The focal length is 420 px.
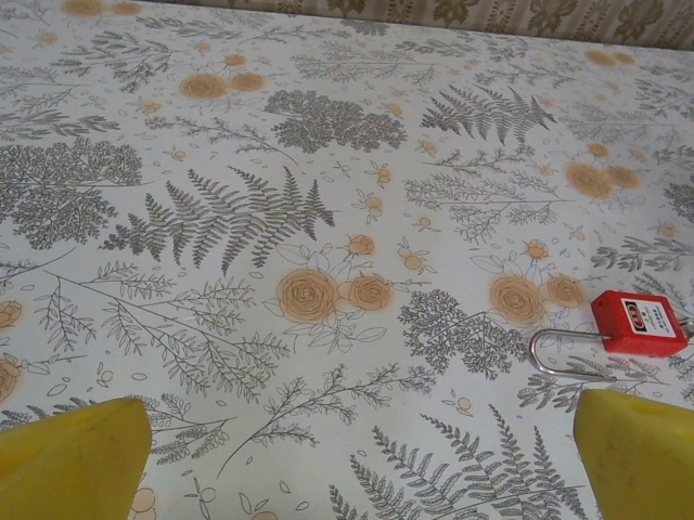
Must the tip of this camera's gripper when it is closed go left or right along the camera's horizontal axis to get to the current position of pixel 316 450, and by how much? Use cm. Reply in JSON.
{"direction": "left", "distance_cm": 2.0}

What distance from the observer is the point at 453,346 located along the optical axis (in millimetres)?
269

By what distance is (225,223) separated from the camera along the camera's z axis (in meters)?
0.299

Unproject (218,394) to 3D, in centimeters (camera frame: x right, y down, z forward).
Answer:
(-7.2, 7.3, 23.0)

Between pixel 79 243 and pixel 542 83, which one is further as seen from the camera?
pixel 542 83

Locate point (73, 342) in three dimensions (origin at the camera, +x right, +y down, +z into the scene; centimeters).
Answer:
(-15.5, 4.6, 23.4)

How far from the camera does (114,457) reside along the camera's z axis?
0.083 metres

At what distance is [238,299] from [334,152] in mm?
161

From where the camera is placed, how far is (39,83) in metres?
0.356

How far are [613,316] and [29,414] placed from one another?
34.7 centimetres

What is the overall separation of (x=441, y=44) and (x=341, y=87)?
0.555 feet

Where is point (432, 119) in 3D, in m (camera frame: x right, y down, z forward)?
(0.079, -0.137, 0.410)

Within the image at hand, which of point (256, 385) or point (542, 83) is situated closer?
point (256, 385)

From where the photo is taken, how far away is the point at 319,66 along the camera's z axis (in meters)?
0.436

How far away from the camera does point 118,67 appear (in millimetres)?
385

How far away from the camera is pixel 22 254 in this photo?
261 millimetres

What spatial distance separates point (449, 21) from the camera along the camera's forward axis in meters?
0.565

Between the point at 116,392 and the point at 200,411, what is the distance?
1.79 inches

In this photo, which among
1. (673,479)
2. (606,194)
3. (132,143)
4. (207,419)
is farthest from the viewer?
(606,194)

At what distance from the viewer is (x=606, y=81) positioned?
1.687 ft

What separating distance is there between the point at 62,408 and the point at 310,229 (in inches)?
7.10

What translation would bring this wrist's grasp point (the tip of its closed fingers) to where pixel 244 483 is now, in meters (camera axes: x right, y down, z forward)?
(-0.054, 0.076, 0.114)

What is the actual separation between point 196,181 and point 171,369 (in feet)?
0.484

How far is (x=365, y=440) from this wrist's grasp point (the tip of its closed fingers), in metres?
0.148

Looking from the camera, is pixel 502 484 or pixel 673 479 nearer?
pixel 673 479

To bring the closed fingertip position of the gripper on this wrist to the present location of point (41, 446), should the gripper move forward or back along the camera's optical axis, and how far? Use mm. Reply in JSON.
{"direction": "back", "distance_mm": 23}

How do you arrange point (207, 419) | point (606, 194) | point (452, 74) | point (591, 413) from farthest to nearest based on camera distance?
point (452, 74)
point (606, 194)
point (207, 419)
point (591, 413)
